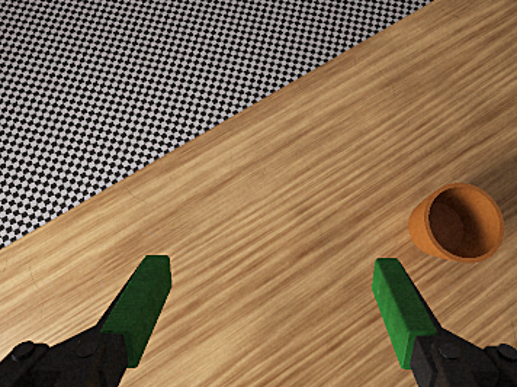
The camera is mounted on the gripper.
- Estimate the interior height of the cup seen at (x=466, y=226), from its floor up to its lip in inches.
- ~1.5 in.
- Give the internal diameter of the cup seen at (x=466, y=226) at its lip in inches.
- ~1.8 in.
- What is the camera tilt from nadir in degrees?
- ~12 deg.
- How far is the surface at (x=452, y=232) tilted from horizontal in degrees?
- ~0 deg.
